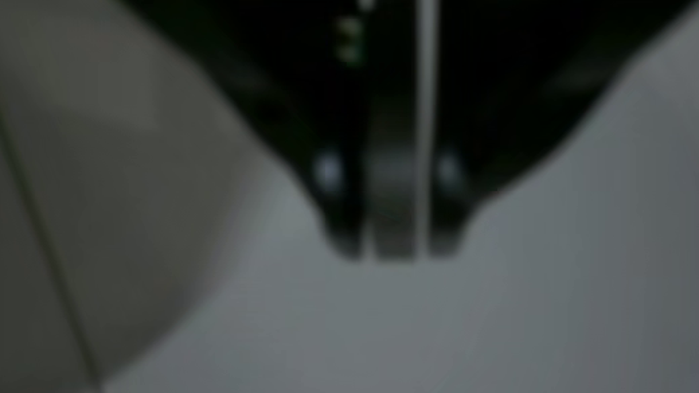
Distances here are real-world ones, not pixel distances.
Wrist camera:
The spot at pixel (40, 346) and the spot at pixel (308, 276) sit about sixty-three millimetres from each other.
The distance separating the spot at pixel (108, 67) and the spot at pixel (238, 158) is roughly thirty-six millimetres.
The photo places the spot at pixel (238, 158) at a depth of one hundred seventy-eight millimetres.
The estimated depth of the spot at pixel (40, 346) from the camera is one hundred fifty-four millimetres.
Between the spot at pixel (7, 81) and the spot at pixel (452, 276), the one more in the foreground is the spot at pixel (7, 81).
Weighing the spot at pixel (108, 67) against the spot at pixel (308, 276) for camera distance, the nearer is the spot at pixel (108, 67).
